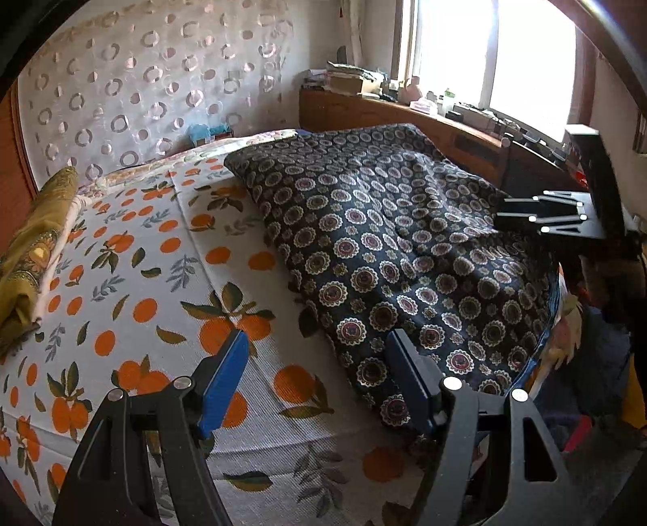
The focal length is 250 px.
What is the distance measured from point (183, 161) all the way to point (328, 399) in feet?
4.17

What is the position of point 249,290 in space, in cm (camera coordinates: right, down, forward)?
(-4.6, 1.2, 16.5)

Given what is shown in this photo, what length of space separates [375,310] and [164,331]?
0.13 metres

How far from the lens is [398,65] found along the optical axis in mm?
1395

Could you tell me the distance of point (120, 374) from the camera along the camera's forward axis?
0.358 ft

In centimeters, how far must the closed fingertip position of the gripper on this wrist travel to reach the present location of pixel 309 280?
3.9

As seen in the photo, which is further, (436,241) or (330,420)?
(436,241)

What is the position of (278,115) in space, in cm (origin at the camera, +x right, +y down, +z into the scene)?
(-34.5, -139.9, 190.4)

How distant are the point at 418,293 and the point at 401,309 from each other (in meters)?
0.02

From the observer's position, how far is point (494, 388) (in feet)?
0.33

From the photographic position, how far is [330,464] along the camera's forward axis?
0.302 ft

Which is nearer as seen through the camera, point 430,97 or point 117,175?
point 117,175

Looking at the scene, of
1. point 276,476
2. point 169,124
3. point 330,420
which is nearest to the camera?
point 276,476

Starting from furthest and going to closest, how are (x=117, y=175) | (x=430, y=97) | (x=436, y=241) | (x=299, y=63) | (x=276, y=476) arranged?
(x=299, y=63) > (x=430, y=97) > (x=117, y=175) > (x=436, y=241) > (x=276, y=476)

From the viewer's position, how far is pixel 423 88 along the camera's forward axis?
4.181 feet

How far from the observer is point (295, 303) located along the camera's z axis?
0.16 meters

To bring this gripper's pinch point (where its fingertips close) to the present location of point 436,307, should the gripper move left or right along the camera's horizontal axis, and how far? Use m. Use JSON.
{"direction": "right", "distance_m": 0.074}

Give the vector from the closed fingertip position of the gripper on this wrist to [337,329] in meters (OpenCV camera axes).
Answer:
(0.011, -0.004, 0.002)

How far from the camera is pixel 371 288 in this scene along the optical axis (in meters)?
0.14

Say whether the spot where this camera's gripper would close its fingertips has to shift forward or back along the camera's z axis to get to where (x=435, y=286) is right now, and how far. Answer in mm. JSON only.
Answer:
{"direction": "forward", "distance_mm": 23}

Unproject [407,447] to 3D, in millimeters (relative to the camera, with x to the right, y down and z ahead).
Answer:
(45, 87, 97)

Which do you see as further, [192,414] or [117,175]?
[117,175]

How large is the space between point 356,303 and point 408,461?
3.63 inches

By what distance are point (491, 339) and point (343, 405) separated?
101 millimetres

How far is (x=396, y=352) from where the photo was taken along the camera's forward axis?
9.9 centimetres

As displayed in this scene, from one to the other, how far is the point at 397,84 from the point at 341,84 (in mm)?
438

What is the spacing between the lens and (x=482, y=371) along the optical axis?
0.11 m
